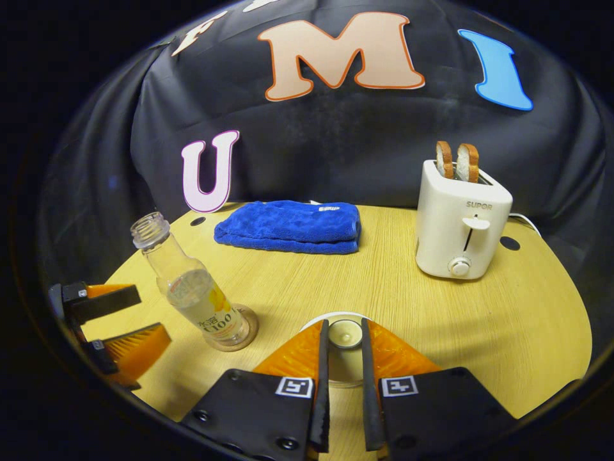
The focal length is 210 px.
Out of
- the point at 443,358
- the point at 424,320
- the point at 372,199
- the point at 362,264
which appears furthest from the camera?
the point at 372,199

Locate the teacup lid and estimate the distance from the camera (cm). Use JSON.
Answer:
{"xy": [345, 333], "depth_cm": 12.3}

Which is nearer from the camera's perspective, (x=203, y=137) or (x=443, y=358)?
(x=443, y=358)

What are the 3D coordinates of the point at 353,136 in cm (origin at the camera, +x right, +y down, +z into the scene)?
(10.3, -26.2, 44.5)

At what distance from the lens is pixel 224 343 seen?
0.226 meters

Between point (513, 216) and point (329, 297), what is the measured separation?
534 mm

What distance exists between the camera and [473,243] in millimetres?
208

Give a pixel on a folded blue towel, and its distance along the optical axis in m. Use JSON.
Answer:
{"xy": [291, 225], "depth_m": 0.455}

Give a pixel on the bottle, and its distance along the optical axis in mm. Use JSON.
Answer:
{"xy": [191, 289], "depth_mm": 179}

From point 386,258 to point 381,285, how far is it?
73mm

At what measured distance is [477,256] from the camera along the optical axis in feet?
0.700

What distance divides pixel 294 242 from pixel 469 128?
49.1 centimetres

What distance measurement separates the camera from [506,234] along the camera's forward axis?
316 mm

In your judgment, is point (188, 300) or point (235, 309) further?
point (235, 309)

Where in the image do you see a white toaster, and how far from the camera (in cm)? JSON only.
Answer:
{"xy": [461, 221], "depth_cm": 20.4}

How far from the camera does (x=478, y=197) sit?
0.180m

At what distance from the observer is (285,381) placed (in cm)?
6.6

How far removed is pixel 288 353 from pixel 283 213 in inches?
17.10

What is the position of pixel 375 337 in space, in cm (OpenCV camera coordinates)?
(4.1, 7.7, 10.9)

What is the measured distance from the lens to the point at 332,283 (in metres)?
0.317

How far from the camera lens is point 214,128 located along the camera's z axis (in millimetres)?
555
